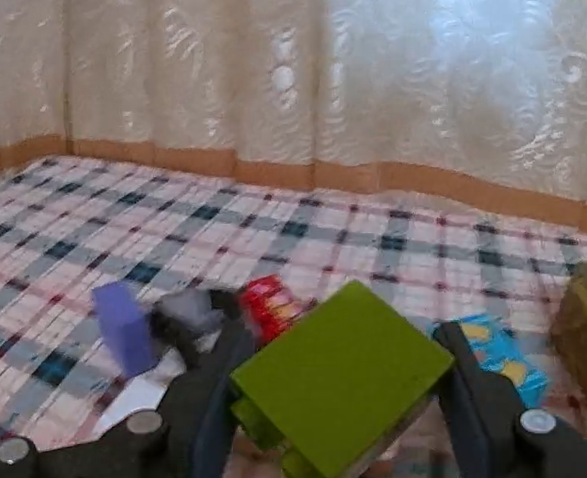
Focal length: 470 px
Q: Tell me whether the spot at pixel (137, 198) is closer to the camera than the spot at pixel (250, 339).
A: No.
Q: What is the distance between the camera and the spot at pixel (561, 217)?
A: 41.4cm.
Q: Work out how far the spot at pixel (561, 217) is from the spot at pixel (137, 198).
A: 42.7cm.
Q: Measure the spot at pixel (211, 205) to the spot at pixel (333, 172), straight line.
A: 12.5cm.
